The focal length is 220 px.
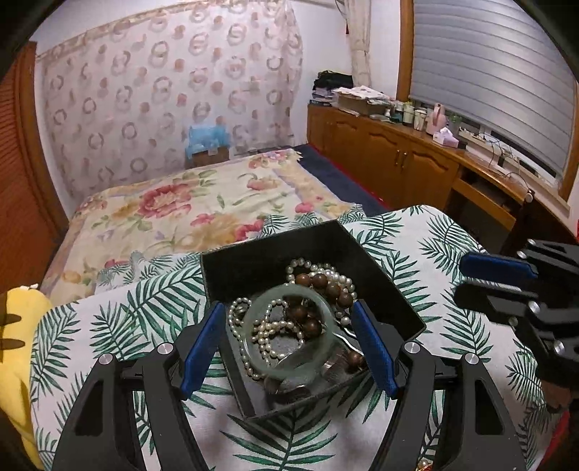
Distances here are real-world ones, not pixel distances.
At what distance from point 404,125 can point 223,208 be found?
4.720ft

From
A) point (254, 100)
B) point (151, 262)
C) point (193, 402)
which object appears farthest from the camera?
point (254, 100)

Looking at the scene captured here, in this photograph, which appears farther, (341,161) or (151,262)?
(341,161)

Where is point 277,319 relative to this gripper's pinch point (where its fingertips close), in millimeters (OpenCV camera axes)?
(-10, 29, 57)

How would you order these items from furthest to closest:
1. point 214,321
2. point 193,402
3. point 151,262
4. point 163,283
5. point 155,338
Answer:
point 151,262
point 163,283
point 155,338
point 193,402
point 214,321

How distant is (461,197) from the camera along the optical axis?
3.385 ft

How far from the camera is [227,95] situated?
1.503 m

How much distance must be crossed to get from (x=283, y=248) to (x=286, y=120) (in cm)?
201.4

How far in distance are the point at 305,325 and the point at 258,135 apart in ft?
6.556

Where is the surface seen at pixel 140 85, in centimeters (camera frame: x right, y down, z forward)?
(-115.4, -124.9, 108.1)

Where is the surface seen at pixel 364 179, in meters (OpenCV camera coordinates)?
(0.572, -0.508, 1.578)

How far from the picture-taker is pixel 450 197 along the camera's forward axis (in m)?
0.997

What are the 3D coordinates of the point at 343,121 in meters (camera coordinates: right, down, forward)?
(0.435, -0.997, 1.545)

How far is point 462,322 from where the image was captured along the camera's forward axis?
0.588ft

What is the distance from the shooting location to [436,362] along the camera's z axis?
0.064m

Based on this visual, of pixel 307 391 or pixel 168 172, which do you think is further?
pixel 168 172

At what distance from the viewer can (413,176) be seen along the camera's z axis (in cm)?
116.7

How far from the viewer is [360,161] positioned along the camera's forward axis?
5.041 ft

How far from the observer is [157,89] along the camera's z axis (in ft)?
3.896

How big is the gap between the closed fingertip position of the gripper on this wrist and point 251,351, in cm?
6.3

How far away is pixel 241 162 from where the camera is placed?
1169 millimetres

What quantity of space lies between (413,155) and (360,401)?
1.375 m

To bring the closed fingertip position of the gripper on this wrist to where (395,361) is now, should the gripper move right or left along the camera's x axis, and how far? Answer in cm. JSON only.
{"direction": "right", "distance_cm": 4.0}

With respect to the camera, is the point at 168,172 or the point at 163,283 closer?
the point at 163,283

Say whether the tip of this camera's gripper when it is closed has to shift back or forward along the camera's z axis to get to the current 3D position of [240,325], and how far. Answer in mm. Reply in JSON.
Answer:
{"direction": "forward", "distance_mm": 49}

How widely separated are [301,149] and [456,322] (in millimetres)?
1332

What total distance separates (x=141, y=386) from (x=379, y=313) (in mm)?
171
